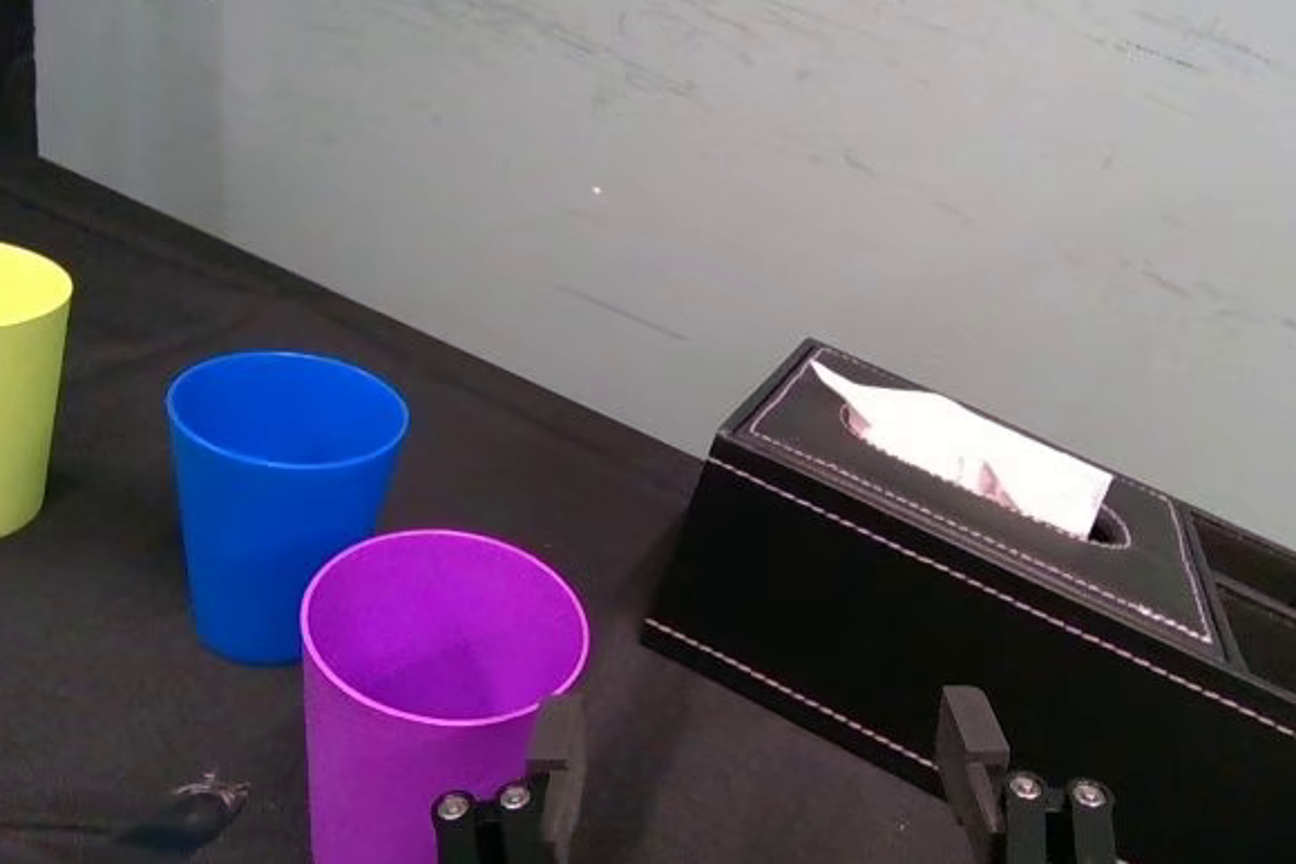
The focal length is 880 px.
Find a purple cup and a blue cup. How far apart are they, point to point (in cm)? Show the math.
Purple cup: at (430, 731), depth ≈ 17.3 cm
Blue cup: at (284, 498), depth ≈ 23.2 cm
Gap across the image ≈ 7.1 cm
Depth gap = 23.2 − 17.3 = 5.9 cm
Straight-line distance = √(gap across the image² + depth gap²) = √(7.1² + 5.9²) = 9.2 cm
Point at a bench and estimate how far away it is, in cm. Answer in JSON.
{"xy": [117, 775], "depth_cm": 22.7}
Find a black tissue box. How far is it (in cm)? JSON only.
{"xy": [941, 599], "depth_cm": 28.2}
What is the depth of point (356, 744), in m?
0.180
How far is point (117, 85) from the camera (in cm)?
83.8
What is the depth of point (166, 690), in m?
0.252
